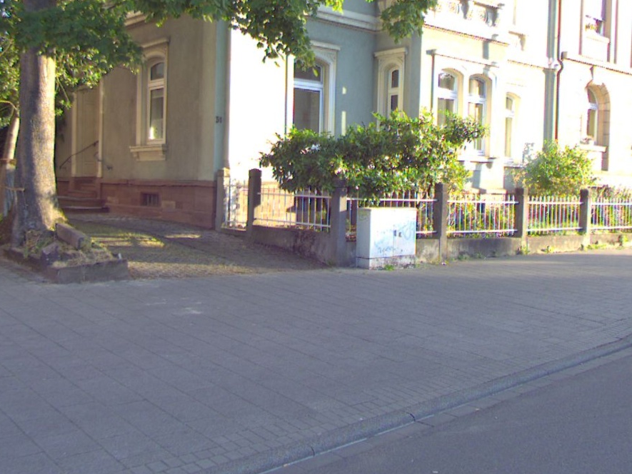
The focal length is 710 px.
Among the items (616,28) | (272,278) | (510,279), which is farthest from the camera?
(616,28)

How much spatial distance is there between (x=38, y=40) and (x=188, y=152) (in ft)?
20.8

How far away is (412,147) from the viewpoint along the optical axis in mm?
11806

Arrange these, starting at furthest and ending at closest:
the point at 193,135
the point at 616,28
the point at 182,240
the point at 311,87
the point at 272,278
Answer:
the point at 616,28, the point at 311,87, the point at 193,135, the point at 182,240, the point at 272,278

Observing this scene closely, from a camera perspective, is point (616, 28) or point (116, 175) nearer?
point (116, 175)

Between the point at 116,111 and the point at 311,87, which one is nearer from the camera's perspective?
the point at 311,87

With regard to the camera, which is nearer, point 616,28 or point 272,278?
point 272,278

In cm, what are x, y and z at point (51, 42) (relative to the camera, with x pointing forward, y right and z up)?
(854, -331, 233)

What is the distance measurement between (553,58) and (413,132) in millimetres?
12285

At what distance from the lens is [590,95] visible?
2436 cm

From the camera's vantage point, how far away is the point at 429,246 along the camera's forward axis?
13.0m

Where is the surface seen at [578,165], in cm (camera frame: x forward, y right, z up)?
(2144, 770, 203)

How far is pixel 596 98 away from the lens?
2465cm

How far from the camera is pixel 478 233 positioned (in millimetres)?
14526

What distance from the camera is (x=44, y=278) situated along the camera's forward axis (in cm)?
852

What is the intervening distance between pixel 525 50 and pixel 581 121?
3.73 meters

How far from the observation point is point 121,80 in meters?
17.2

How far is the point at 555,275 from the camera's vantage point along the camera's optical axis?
38.3 ft

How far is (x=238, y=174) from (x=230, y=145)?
0.59 meters

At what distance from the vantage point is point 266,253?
11.9 meters

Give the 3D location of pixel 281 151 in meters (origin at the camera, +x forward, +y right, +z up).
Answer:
(12.59, -0.62, 1.47)

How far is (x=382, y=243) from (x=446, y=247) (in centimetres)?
207

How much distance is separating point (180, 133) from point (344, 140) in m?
4.91
